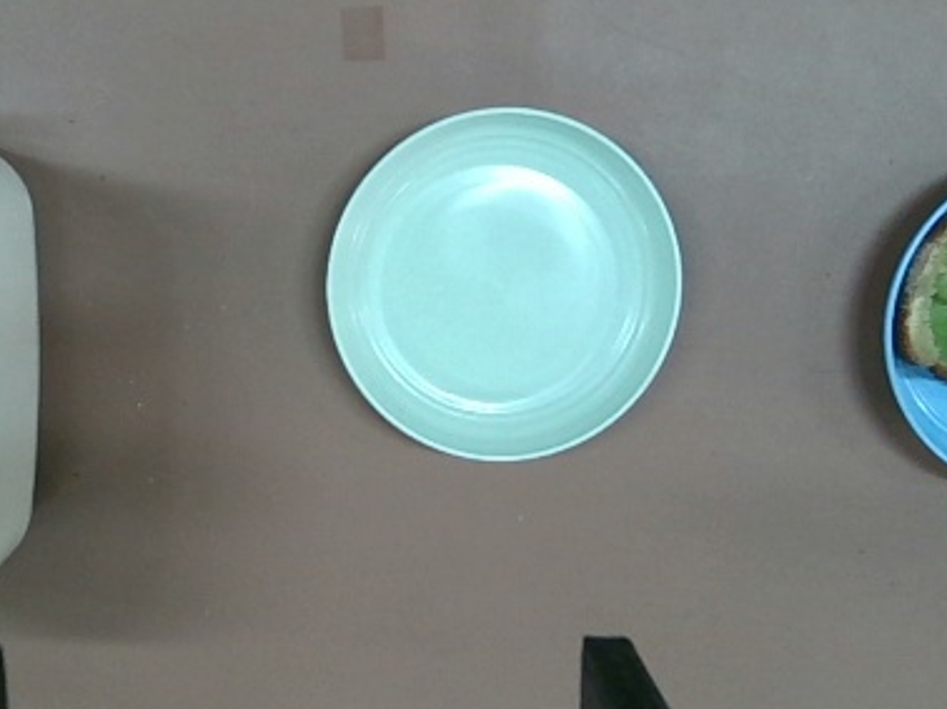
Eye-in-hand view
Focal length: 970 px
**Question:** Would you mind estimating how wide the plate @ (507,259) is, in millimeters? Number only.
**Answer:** 199

